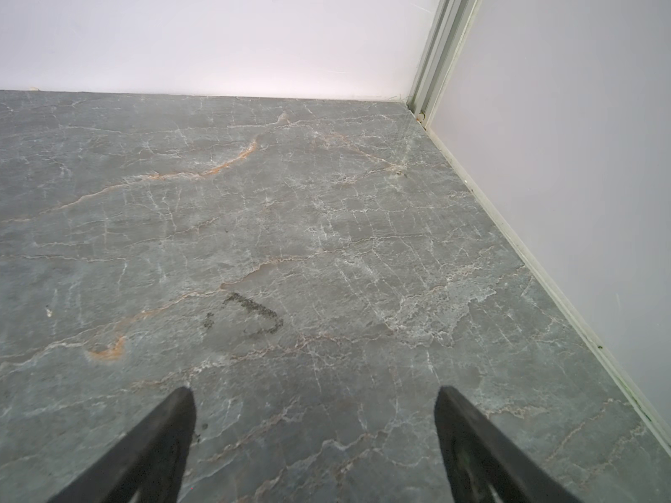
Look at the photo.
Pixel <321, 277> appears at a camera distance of 206mm.
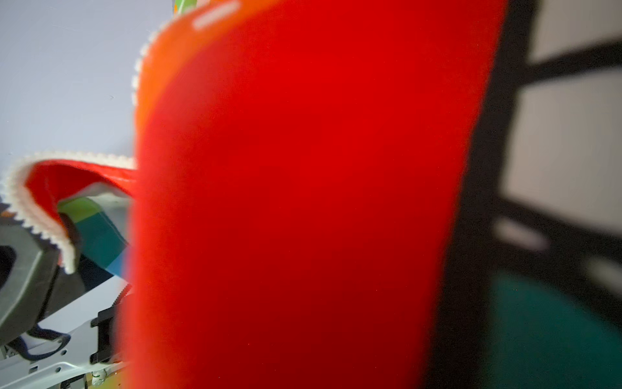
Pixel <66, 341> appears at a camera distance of 309mm.
